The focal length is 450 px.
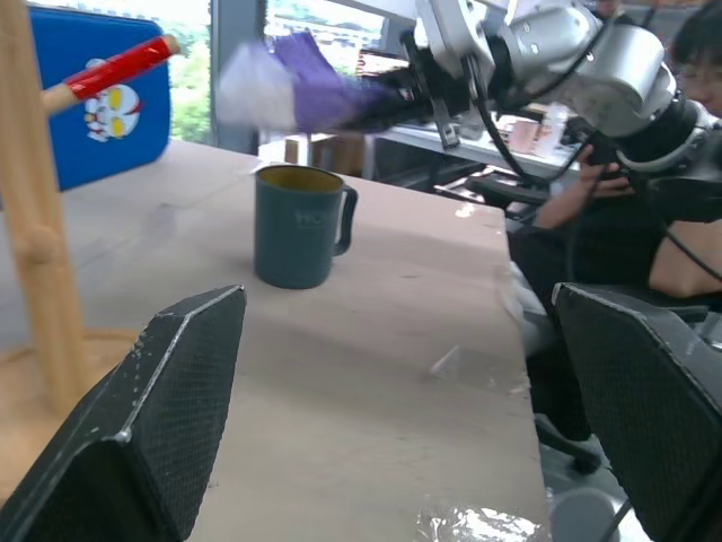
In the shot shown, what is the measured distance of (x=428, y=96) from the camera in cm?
30.4

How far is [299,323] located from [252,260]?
0.104 m

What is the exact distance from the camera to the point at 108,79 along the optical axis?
0.563ft

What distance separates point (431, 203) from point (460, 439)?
0.451 m

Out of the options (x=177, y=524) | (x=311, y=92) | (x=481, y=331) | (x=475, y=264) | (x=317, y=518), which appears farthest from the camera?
(x=475, y=264)

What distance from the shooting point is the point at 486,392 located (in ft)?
1.017

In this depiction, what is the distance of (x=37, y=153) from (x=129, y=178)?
412 mm

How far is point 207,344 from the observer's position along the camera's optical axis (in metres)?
0.078

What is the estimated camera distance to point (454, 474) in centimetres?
24.4

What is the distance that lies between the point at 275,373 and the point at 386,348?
0.087 m

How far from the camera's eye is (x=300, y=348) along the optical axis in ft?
1.043

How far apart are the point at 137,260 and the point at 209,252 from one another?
0.205ft

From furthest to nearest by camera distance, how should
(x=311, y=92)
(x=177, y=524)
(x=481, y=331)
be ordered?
(x=481, y=331) > (x=311, y=92) > (x=177, y=524)

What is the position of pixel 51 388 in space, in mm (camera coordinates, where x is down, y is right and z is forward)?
(55, -149, 211)

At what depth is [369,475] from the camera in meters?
0.233

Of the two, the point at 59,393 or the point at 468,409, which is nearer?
the point at 59,393

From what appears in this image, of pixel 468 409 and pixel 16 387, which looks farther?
pixel 468 409

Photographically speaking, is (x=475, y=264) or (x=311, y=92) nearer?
(x=311, y=92)

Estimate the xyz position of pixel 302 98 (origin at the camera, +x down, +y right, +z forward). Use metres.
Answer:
(-0.113, -0.038, 0.284)

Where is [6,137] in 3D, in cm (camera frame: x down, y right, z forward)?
(-4.9, -12.6, 15.5)

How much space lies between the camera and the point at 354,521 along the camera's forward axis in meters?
0.209

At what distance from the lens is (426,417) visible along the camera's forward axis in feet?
0.917
